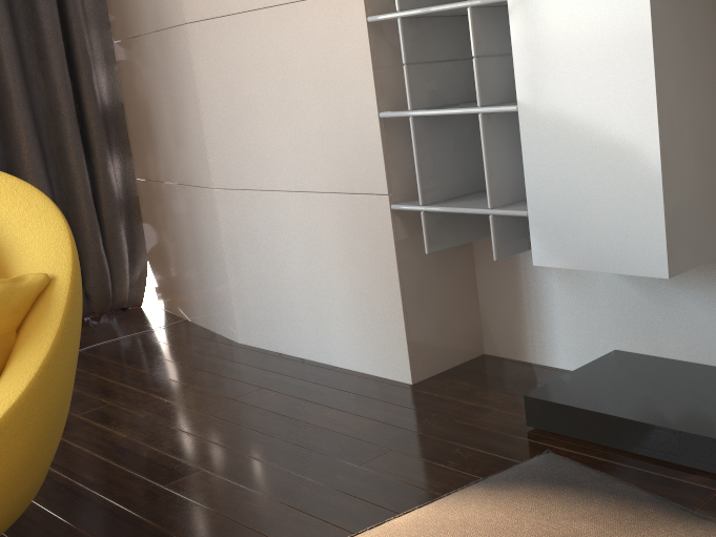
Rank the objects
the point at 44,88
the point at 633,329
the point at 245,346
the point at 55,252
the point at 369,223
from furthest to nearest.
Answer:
the point at 44,88, the point at 245,346, the point at 369,223, the point at 633,329, the point at 55,252

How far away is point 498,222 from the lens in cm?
289

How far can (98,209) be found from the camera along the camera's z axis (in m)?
4.98

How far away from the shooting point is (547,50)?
101 inches

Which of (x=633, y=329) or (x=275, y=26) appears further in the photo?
(x=275, y=26)

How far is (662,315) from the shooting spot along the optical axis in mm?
2902

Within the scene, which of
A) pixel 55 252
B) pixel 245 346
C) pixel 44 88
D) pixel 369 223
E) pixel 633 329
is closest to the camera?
pixel 55 252

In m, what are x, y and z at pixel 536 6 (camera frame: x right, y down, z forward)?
(0.50, -0.74, 2.55)

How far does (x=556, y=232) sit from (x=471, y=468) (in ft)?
2.37

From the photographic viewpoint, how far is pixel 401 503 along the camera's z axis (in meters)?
2.48

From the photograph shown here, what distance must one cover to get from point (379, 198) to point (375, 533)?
1.89m

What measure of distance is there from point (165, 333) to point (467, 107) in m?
2.31

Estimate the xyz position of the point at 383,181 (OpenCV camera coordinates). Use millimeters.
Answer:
(89, -304, 3251)

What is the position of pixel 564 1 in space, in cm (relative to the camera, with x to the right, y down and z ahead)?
(56, -73, 247)

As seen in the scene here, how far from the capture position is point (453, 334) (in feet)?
11.5

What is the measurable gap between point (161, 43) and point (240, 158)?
78 cm

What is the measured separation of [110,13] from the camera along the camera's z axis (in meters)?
4.86

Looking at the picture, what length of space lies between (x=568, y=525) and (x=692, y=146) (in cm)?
141

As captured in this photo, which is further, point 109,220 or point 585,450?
point 109,220

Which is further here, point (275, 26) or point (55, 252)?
point (275, 26)

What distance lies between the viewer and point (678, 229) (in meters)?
2.42

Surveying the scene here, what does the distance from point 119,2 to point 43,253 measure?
97.5 inches

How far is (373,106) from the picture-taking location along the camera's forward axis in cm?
320
